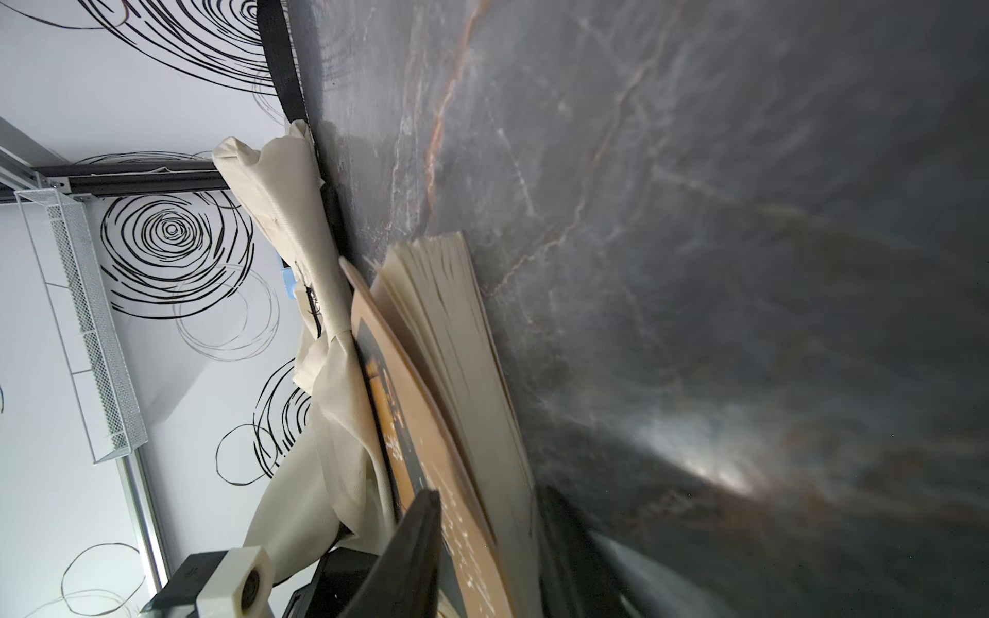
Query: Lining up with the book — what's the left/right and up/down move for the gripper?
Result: 0.9 inches to the left / 1.7 inches up
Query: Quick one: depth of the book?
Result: 4.2 inches
